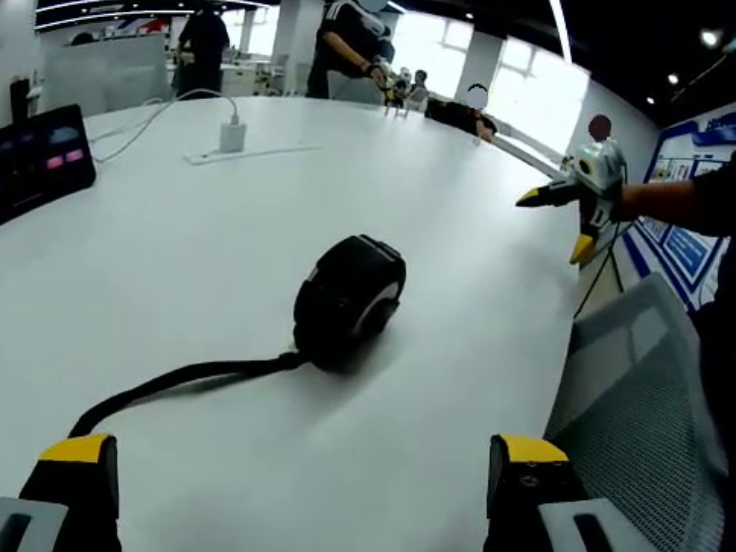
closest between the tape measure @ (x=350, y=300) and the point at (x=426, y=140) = tape measure @ (x=350, y=300)
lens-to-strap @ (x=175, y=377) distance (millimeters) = 166
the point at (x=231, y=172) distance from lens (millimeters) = 453
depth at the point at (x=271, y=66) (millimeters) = 4625
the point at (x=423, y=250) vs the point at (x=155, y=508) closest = point at (x=155, y=508)
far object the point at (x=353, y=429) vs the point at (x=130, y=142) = point at (x=130, y=142)
